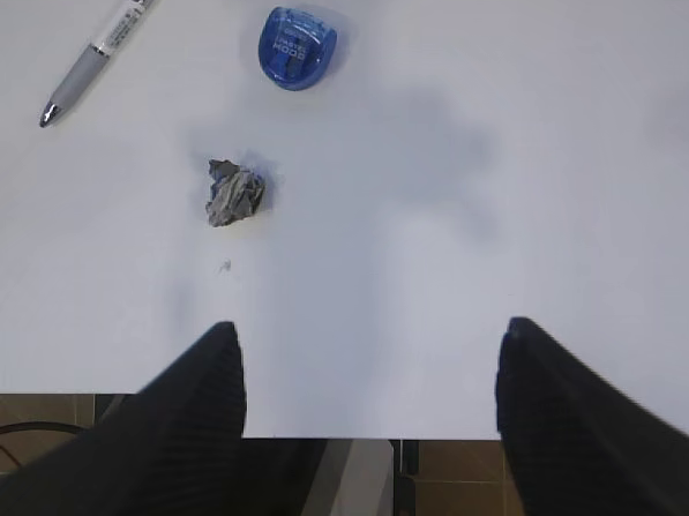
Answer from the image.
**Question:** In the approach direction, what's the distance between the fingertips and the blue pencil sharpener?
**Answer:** Roughly 20.8 centimeters.

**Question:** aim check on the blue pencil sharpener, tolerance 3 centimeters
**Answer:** No

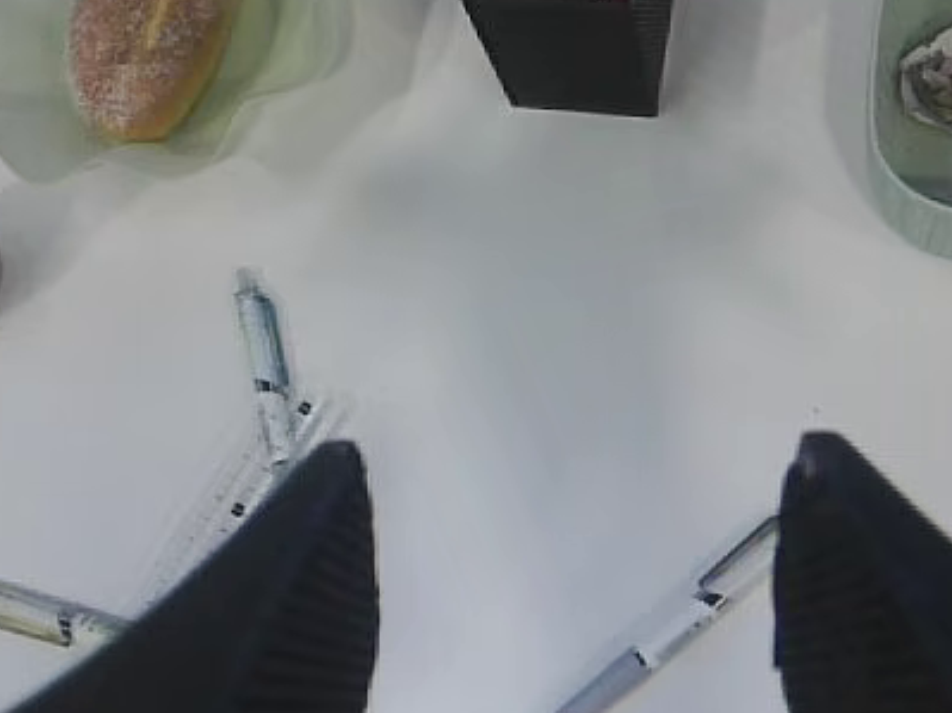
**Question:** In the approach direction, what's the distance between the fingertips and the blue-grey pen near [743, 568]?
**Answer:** Roughly 26.5 centimeters.

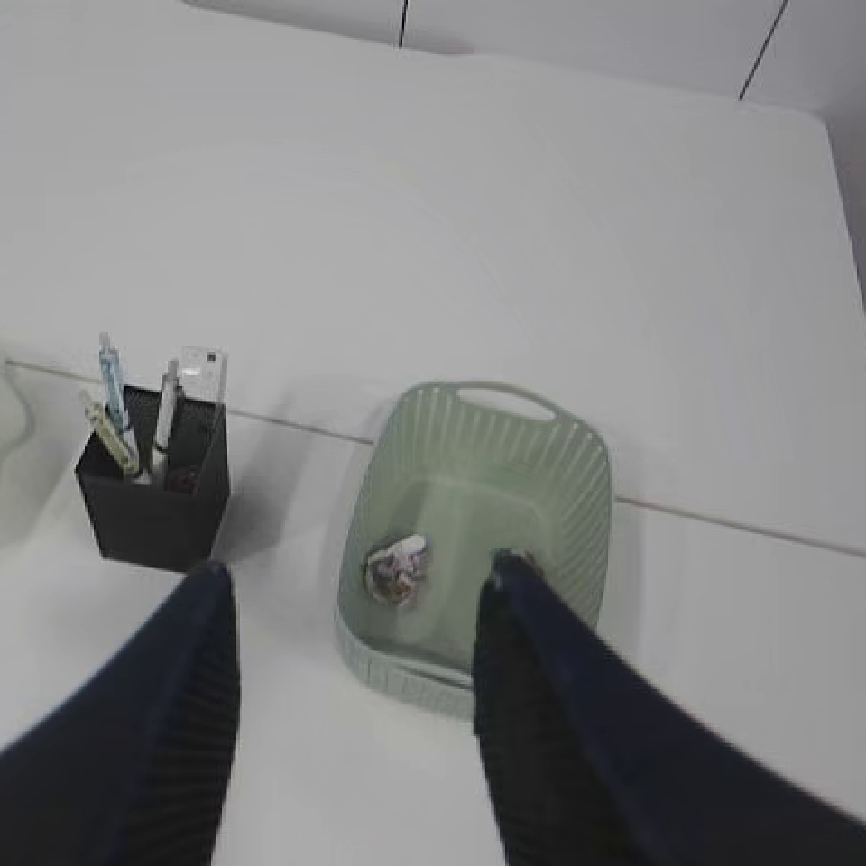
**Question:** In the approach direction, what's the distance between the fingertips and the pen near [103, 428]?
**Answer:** Roughly 38.1 centimeters.

